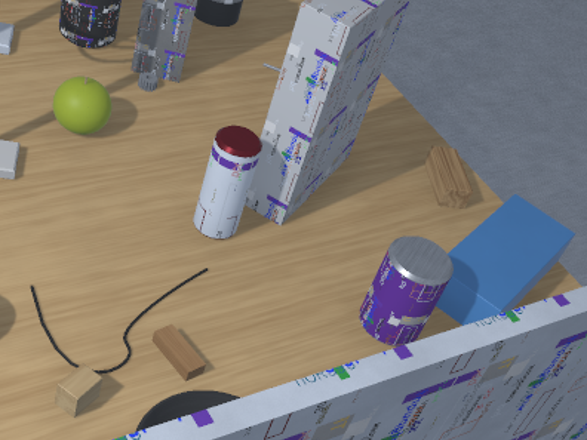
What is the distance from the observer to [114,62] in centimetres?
136.4

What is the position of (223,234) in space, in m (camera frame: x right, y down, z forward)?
(-0.083, 0.018, 1.150)

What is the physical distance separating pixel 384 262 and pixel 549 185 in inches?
64.26

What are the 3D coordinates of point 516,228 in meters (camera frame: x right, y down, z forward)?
(0.280, 0.012, 1.241)

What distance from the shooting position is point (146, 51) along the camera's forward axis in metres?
1.339

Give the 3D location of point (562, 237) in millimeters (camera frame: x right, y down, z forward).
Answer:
(340, 23, 1253)

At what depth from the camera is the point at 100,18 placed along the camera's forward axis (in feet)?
4.395

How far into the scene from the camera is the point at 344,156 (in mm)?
1324

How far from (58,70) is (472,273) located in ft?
1.994

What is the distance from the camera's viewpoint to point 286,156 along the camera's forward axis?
114.7cm

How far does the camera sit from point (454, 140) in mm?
2628

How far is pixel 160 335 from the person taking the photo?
1.005 m

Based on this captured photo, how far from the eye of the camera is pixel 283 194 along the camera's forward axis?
46.38 inches

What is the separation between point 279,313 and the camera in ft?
3.596
